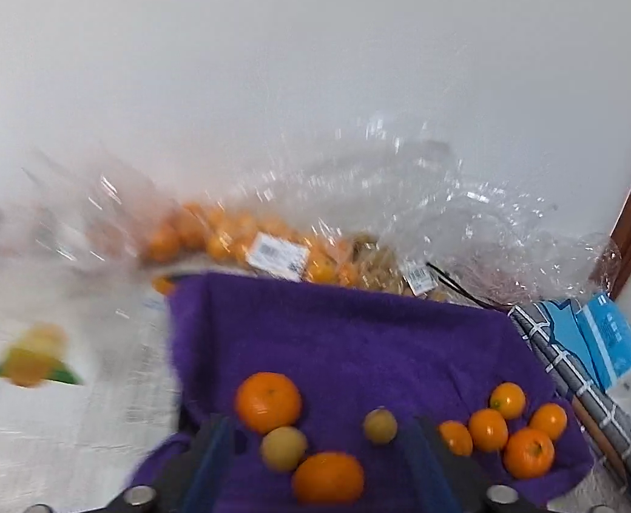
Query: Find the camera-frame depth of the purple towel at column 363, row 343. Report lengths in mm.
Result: 331
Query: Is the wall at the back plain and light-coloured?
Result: Yes, it is
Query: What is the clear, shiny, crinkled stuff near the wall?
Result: Plastic bags
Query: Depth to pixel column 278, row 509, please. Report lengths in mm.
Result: 152
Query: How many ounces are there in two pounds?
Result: There are 32 ounces in two pounds.
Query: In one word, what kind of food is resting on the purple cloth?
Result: Fruit
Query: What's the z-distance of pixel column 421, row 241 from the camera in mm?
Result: 439
